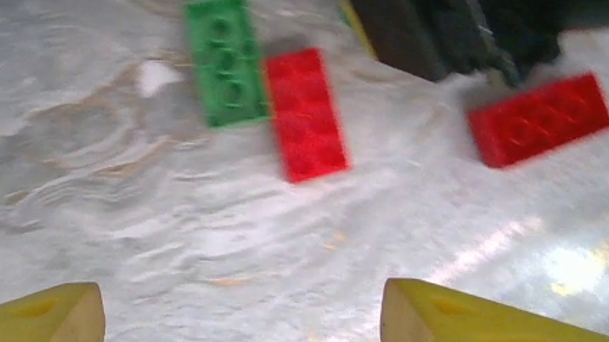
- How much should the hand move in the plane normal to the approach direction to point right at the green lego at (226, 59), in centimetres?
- left: 0.7 cm; down: 2.6 cm
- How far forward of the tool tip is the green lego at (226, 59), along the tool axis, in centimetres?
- 18.9 cm
